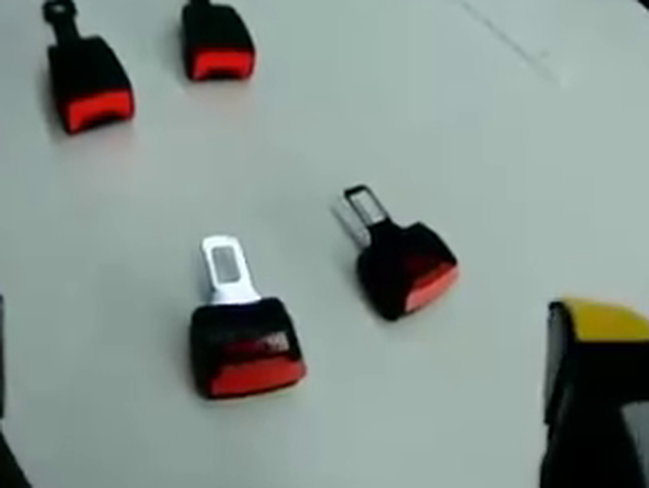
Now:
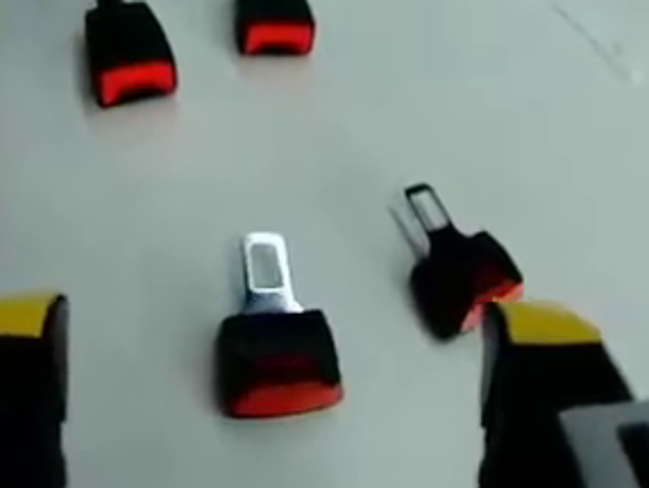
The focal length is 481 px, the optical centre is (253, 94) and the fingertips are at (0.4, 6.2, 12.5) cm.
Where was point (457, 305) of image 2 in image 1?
[399, 288]
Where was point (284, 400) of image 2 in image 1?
[254, 380]
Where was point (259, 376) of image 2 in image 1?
[229, 360]
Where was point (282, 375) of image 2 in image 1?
[250, 358]
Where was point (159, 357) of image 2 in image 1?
[138, 347]
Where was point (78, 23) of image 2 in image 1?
[41, 59]
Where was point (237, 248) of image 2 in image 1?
[198, 250]
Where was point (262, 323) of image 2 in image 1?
[227, 313]
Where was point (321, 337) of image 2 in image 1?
[281, 322]
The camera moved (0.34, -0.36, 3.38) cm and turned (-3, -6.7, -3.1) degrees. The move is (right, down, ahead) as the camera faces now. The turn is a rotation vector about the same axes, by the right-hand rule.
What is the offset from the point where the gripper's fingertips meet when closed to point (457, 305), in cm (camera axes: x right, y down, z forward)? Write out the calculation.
Match in image 1: (399, 288)
Lens distortion: too large to triangulate
Estimated depth ≈ 20.4 cm
Right of the camera ≈ 10.0 cm
Down from the camera ≈ 10.3 cm
From the fingertips = (right, down, depth) - fingertips = (10.0, 10.3, 20.4) - (0.4, 6.2, 12.5) = (9.6, 4.1, 7.9) cm
Between the fingers? no
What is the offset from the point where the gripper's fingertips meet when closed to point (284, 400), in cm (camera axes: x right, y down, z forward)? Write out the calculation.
Match in image 1: (254, 380)
Lens distortion: too large to triangulate
Estimated depth ≈ 17.2 cm
Right of the camera ≈ 1.3 cm
Down from the camera ≈ 12.8 cm
From the fingertips = (right, down, depth) - fingertips = (1.3, 12.8, 17.2) - (0.4, 6.2, 12.5) = (0.9, 6.6, 4.7) cm
Between the fingers? no
